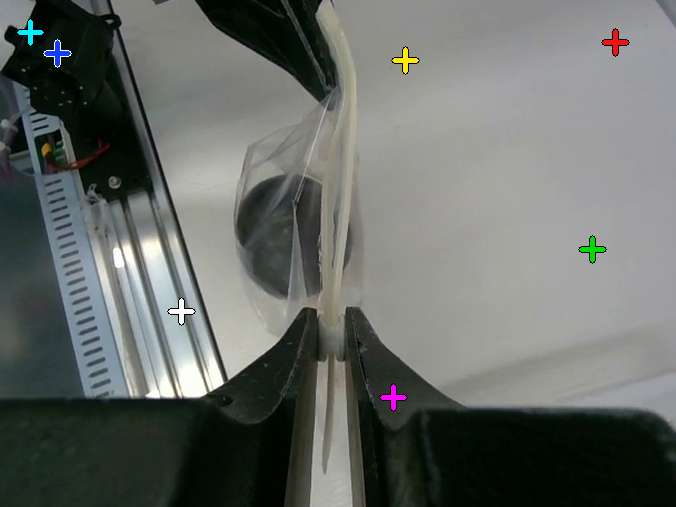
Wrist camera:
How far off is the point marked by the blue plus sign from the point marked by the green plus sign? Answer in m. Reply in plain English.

Close to 0.568 m.

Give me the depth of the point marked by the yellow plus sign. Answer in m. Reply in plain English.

0.553 m.

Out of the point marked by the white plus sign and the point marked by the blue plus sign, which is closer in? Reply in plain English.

Closer: the point marked by the blue plus sign

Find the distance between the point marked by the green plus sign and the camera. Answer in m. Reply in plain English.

I'd say 0.489 m.

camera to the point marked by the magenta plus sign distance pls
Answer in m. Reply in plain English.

It's roughly 0.076 m from the lens.

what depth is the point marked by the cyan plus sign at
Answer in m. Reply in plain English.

About 0.360 m from the camera.

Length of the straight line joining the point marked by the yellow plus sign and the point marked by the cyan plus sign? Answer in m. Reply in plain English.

Around 0.396 m, point to point.

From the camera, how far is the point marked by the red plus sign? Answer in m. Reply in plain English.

The depth is 0.580 m.

